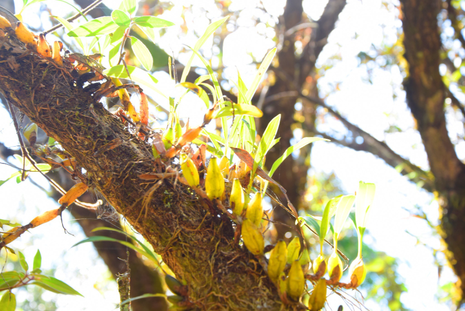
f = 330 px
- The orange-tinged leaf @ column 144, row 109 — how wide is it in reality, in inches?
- about 0.4 in
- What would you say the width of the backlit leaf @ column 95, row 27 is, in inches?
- about 0.6 in
